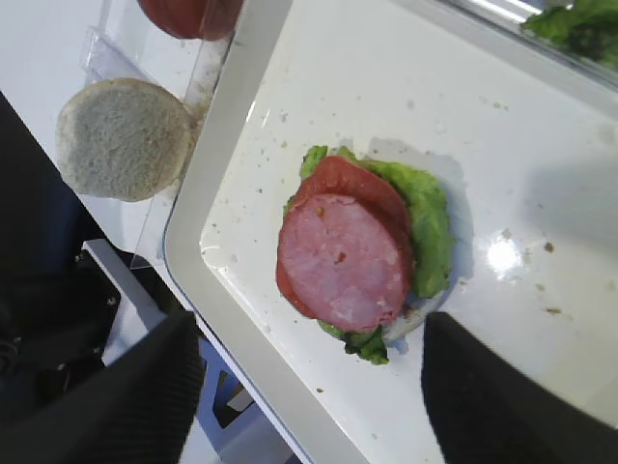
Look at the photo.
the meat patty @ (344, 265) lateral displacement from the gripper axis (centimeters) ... right by 1.5
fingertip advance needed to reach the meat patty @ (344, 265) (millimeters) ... 85
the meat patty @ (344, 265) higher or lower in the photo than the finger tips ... higher
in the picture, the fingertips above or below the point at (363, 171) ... below
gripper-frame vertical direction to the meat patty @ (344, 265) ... down
